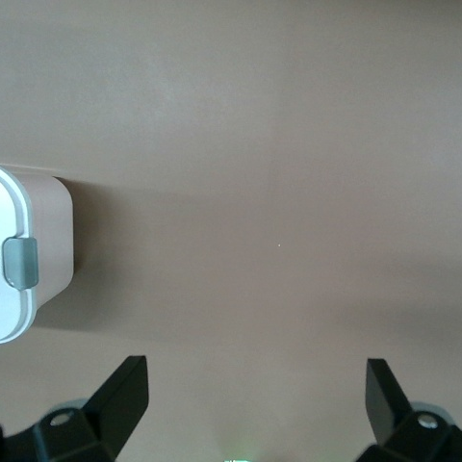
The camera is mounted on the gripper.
the lid depth from viewpoint: 17 inches.
planar end effector move to the lid: Left by 12 inches; up by 1 inch.
